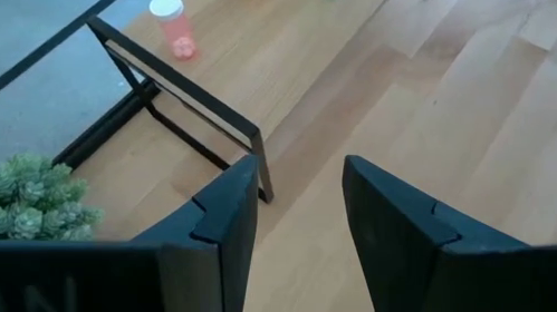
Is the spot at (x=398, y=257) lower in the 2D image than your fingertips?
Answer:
yes
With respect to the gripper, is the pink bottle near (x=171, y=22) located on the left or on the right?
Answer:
left
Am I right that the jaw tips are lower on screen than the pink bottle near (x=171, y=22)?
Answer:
yes
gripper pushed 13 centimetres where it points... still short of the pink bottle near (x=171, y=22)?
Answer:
yes
